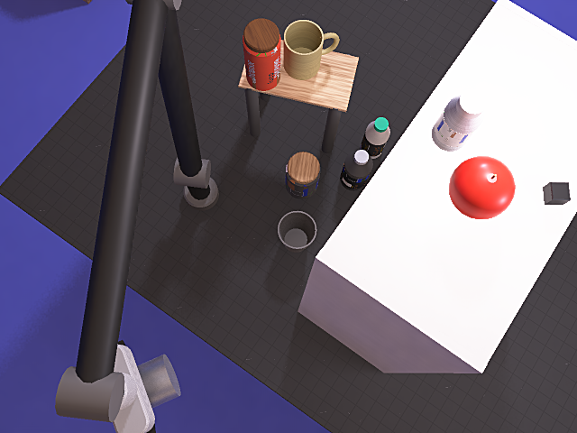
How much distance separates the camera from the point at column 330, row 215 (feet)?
4.3

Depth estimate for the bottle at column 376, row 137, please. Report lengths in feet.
4.1

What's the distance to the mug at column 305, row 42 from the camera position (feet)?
3.8

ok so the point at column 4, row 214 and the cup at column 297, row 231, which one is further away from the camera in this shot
point at column 4, row 214

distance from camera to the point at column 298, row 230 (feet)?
4.3

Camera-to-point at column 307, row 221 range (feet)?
4.1

